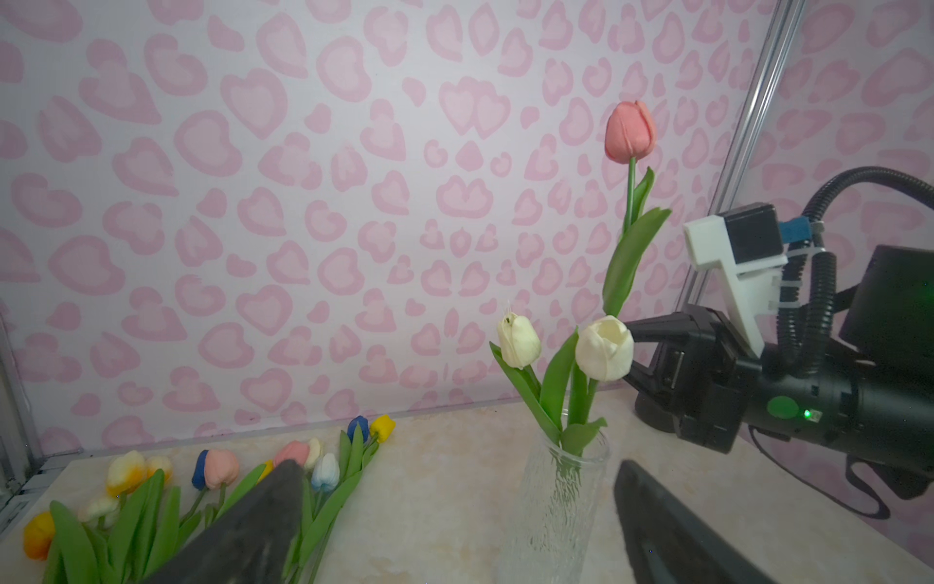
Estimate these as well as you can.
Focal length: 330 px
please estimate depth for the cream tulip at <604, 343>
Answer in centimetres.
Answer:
20.5 centimetres
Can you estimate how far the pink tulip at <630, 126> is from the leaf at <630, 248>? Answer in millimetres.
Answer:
99 millimetres
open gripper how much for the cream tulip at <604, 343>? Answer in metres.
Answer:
0.038 metres
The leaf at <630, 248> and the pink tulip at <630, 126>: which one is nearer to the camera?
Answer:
the leaf
